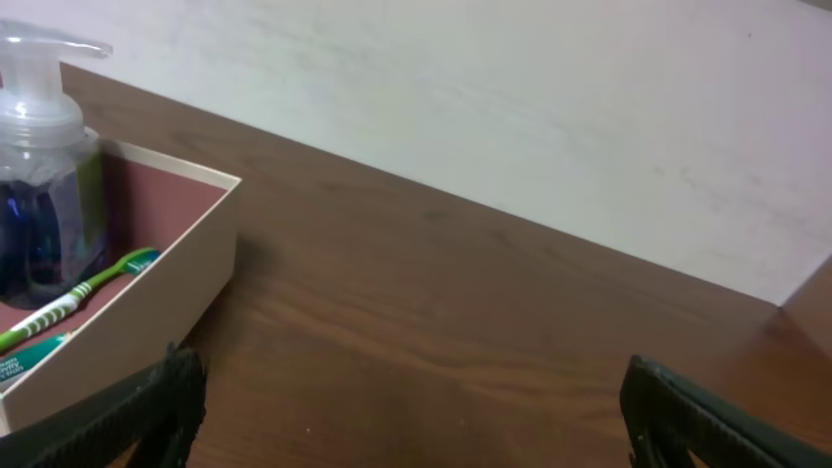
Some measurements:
Input: What advance is still needed to bring the fingertips level with the container seen at <169, 291>?
Output: 12.7cm
